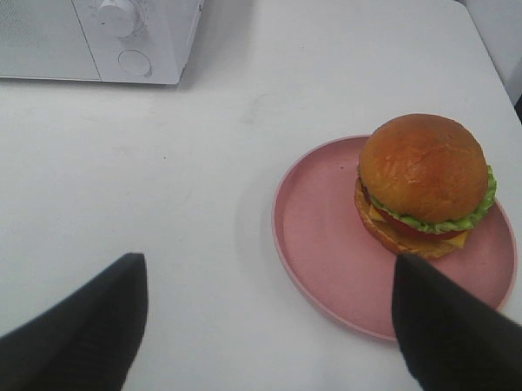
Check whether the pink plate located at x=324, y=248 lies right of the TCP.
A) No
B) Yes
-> B
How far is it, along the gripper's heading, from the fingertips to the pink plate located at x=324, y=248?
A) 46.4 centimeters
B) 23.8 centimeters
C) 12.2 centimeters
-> B
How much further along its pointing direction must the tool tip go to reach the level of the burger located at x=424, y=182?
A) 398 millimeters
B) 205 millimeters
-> B
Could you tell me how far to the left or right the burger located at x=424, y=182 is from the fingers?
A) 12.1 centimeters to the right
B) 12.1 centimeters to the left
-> A
